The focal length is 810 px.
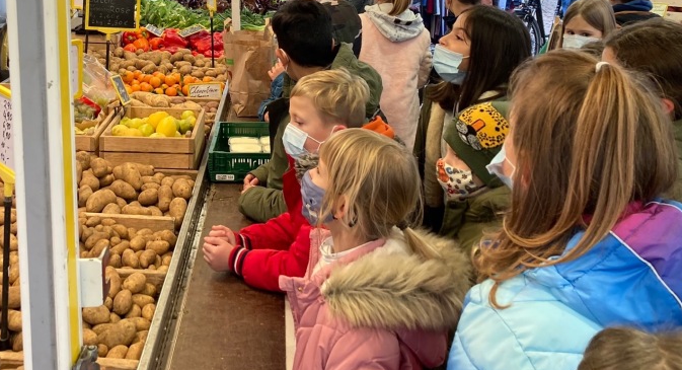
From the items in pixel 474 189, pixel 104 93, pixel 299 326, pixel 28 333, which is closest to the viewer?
pixel 28 333

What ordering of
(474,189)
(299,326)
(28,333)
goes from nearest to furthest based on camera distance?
(28,333), (299,326), (474,189)

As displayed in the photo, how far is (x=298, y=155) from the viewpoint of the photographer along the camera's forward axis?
8.75ft

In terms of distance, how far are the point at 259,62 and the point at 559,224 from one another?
11.7 feet

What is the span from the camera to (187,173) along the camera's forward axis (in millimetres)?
3800

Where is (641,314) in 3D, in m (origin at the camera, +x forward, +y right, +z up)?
(1.36, 0.51, -0.22)

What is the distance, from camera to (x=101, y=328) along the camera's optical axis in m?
2.56

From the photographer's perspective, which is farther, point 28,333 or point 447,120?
point 447,120

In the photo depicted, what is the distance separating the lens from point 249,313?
8.21ft

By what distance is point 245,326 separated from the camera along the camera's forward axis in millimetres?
2429

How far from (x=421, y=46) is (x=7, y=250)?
3282 mm

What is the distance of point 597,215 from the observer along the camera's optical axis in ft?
4.72

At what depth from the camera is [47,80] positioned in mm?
1219

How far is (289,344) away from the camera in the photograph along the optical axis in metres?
2.28

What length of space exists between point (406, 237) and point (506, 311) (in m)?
0.60

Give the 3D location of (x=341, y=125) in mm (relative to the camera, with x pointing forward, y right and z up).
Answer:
(2693, 0, 199)

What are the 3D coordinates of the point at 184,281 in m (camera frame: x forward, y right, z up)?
(2.80, -0.54, -0.33)

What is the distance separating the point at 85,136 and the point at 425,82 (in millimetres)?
2439

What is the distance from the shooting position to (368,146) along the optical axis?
1.97 metres

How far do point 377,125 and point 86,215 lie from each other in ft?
4.45

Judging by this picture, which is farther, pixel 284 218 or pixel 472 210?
pixel 284 218

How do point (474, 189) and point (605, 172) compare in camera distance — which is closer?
point (605, 172)

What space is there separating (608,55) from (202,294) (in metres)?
1.44
